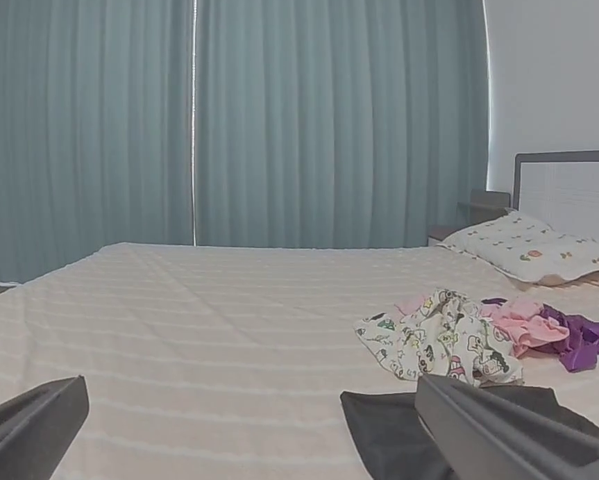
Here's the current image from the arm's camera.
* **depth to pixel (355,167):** 1.93 meters
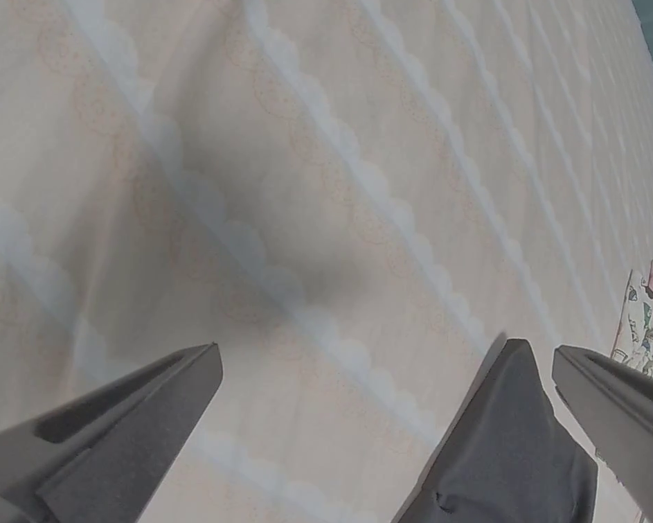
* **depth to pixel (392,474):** 0.22 meters
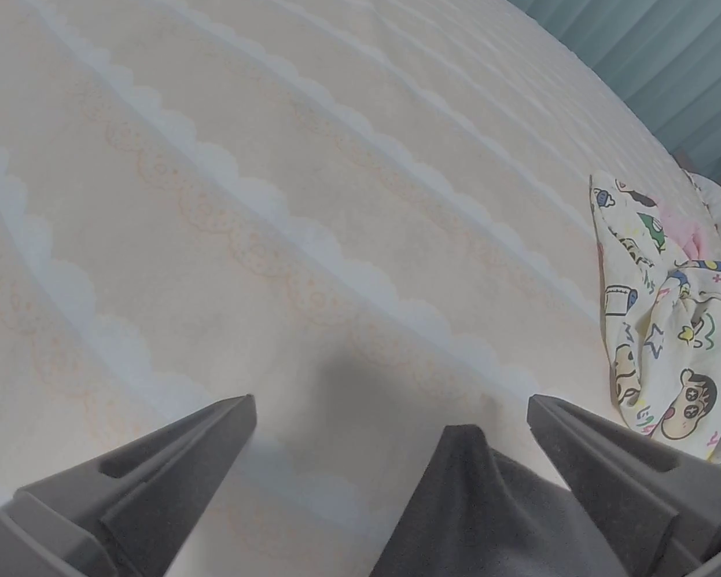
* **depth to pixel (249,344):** 0.10 meters
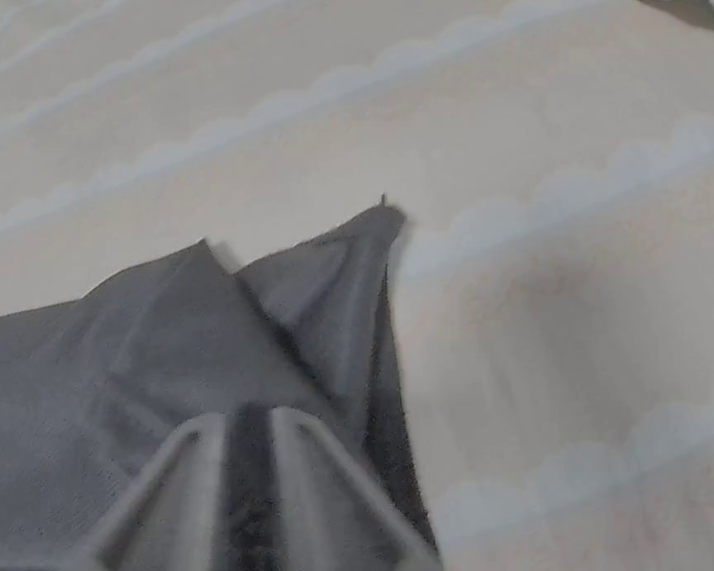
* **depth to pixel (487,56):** 0.15 meters
